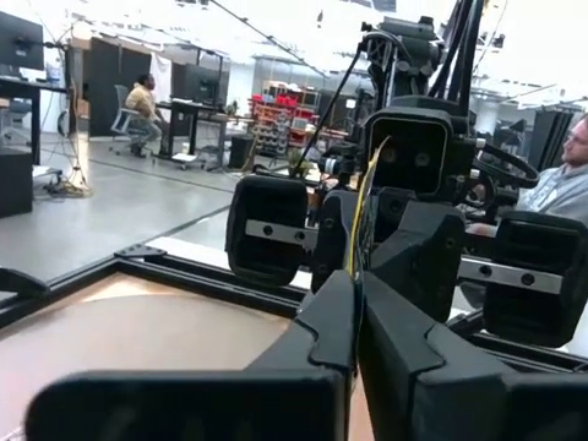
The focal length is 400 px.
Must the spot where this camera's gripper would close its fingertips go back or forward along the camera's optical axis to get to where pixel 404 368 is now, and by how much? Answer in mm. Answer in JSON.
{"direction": "back", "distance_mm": 47}

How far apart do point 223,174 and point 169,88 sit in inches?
49.86

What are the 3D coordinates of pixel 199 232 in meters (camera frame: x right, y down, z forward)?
(-0.769, 0.095, 3.311)

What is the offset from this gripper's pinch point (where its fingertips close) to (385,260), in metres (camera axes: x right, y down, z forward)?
(0.021, -0.003, 0.061)

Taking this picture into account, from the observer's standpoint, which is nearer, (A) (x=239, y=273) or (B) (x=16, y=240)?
(A) (x=239, y=273)

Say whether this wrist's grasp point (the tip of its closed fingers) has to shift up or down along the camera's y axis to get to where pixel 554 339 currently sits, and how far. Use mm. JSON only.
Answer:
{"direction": "down", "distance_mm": 41}

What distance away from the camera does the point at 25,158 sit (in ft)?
10.180

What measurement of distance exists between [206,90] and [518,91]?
3670 millimetres

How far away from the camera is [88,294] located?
1.944ft

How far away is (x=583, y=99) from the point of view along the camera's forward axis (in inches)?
150.60

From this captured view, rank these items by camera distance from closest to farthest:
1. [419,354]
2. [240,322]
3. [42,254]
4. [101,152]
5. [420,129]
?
[419,354] < [420,129] < [240,322] < [42,254] < [101,152]

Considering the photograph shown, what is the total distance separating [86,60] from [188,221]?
8.149ft

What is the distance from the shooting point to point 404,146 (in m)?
0.225

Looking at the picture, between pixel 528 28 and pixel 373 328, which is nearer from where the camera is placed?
pixel 373 328

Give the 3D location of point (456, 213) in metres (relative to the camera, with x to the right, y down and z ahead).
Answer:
(0.083, -0.003, 0.197)

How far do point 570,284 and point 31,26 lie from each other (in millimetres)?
4486

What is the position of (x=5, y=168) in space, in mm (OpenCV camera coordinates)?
(-2066, -374, 2986)

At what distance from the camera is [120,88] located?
4869 millimetres

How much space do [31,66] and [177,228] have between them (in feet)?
6.507

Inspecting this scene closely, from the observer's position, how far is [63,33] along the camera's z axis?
13.390 feet

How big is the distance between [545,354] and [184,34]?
5568 mm

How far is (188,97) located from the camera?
509.7cm

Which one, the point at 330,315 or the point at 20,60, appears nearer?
the point at 330,315

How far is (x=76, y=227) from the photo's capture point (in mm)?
3062

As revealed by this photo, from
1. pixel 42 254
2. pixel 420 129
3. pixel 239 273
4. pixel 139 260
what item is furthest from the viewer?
pixel 42 254

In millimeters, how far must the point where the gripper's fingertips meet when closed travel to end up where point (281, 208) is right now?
132

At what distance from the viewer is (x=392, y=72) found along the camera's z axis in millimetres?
417
